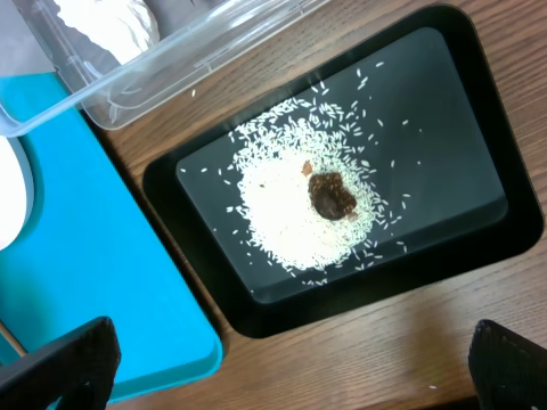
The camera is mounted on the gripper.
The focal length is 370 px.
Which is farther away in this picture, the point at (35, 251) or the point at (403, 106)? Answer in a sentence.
The point at (35, 251), it's more distant.
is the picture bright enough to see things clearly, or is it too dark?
bright enough to see clearly
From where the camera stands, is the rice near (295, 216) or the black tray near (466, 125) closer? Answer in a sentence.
Pretty sure it's the black tray.
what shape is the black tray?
it's a rectangle with rounded corners.
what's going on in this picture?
a black tray holding a pile of white rice with a dark brown lump on it sits on a wooden surface, next to a blue tray and a clear plastic container.
